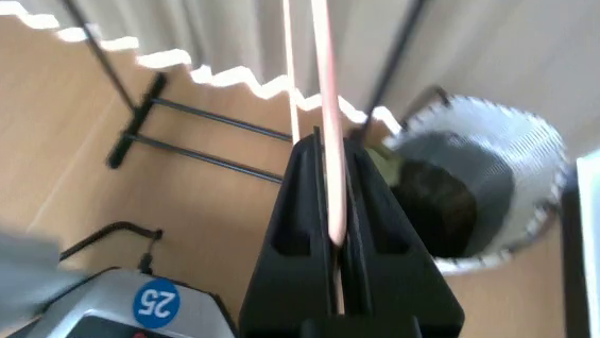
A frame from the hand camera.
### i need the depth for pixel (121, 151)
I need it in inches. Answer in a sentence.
From where the picture was taken, pixel (121, 151) is about 43.1 in away.

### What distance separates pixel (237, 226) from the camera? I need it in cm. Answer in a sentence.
From where the picture was taken, pixel (237, 226) is about 104.1 cm away.

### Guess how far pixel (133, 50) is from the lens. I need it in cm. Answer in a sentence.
Pixel (133, 50) is at a depth of 121.5 cm.

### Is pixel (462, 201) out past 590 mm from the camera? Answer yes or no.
Yes.

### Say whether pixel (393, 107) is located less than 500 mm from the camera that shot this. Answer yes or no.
No.

